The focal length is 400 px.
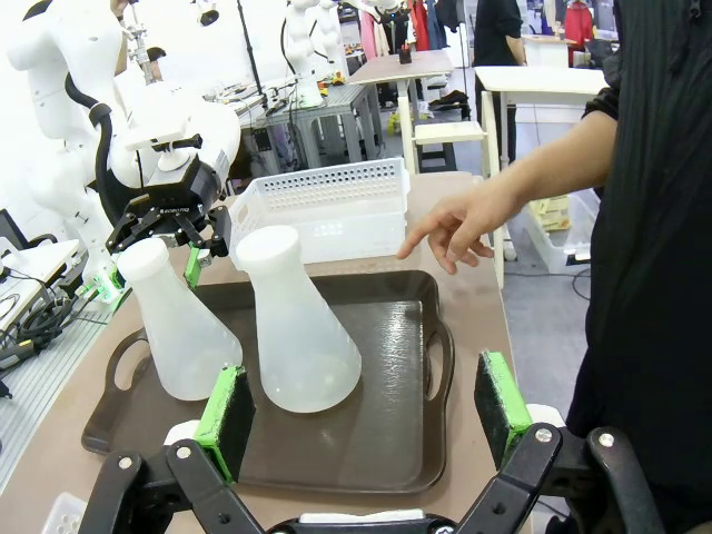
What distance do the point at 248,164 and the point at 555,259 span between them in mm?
2368

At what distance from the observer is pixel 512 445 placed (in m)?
0.106

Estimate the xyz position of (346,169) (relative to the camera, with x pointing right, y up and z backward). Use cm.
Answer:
(-1.9, 19.0, -70.9)

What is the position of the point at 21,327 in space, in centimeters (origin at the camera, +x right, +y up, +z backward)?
(-89.5, -13.9, -80.3)

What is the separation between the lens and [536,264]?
1895mm

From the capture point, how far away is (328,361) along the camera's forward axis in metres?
0.353

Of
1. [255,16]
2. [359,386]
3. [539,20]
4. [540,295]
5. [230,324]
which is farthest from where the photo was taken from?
[539,20]

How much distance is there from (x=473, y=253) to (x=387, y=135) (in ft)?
11.237

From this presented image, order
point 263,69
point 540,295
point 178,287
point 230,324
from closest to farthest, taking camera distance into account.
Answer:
point 178,287 → point 230,324 → point 540,295 → point 263,69

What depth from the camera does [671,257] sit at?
0.219 meters

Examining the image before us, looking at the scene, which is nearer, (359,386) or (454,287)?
(359,386)

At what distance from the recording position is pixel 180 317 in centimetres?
36.0

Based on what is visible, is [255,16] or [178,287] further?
[255,16]

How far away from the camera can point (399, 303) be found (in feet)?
1.602

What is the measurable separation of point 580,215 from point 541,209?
29.6cm

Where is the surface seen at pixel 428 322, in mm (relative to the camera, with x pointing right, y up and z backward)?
(80, -52, -444)

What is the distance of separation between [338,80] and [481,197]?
2.781 m

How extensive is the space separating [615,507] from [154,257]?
14.09 inches

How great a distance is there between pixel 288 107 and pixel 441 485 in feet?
7.892

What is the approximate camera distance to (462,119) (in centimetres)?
393.5

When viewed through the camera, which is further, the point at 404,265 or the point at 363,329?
the point at 404,265

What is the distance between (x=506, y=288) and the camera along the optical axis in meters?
1.799

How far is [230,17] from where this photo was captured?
2306mm
